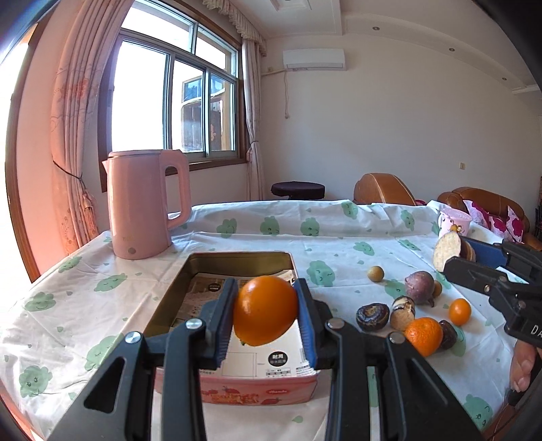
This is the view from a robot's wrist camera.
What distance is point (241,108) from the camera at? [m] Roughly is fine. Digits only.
2.1
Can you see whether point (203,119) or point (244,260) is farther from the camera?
point (203,119)
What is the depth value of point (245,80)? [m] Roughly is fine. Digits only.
1.9
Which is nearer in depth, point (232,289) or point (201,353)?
point (201,353)
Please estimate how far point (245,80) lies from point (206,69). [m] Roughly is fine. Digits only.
0.6
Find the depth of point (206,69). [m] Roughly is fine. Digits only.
1.5
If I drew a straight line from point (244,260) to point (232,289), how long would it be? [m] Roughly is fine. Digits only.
0.2
